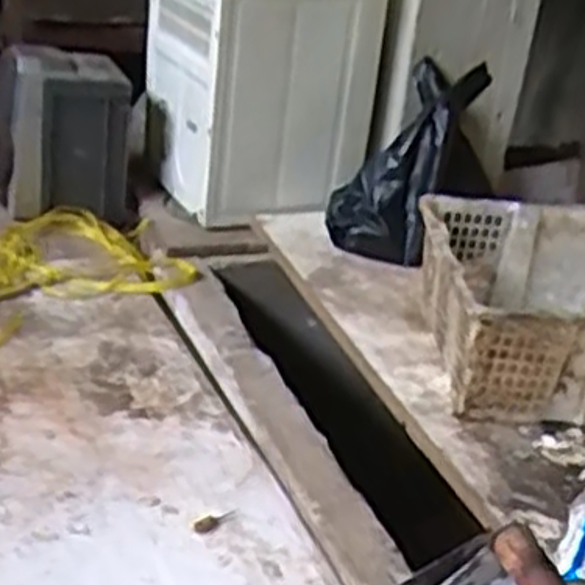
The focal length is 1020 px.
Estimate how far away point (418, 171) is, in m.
1.560
